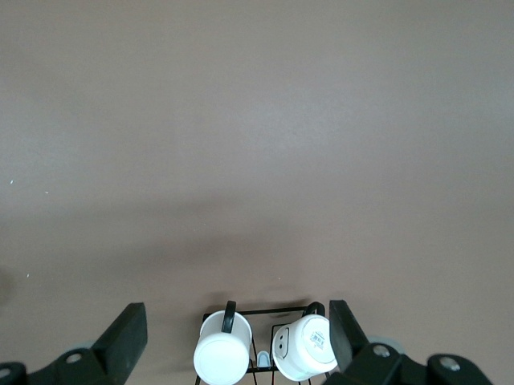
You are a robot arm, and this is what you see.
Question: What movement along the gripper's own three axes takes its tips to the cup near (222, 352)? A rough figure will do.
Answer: Left 0.04 meters; down 0.22 meters; forward 0.29 meters.

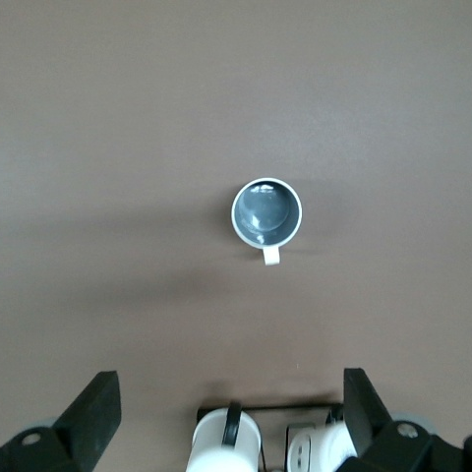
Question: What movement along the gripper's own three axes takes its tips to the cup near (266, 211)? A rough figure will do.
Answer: Right 0.03 meters; up 0.05 meters; forward 0.38 meters.

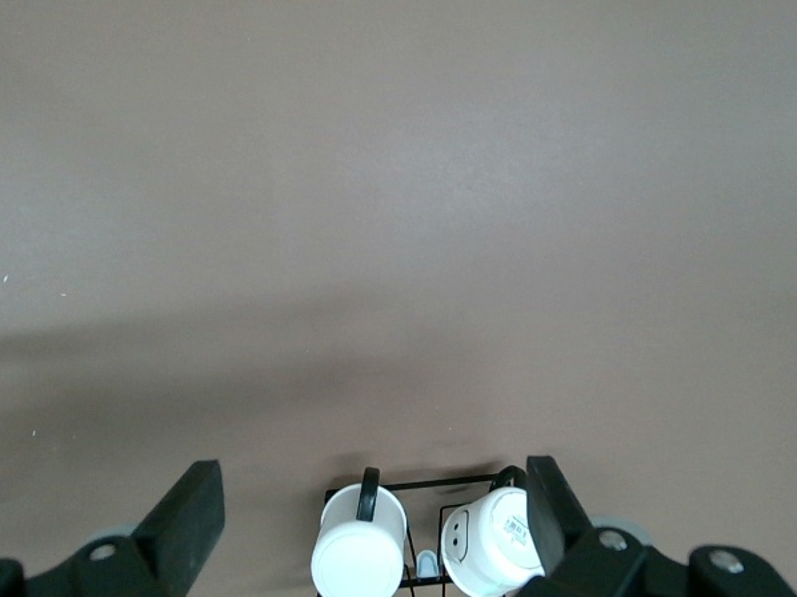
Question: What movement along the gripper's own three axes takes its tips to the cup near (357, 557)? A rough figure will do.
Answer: Left 0.04 meters; down 0.24 meters; forward 0.29 meters.

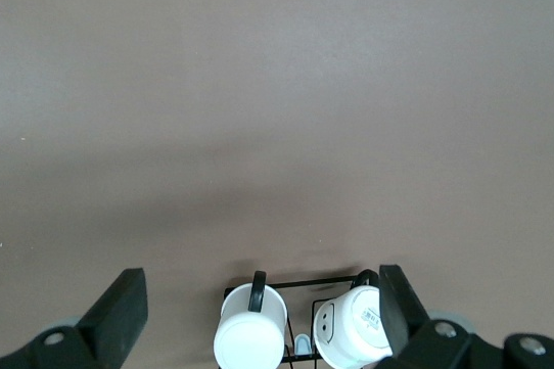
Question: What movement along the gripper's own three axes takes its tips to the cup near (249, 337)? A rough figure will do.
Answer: Left 0.04 meters; down 0.23 meters; forward 0.29 meters.

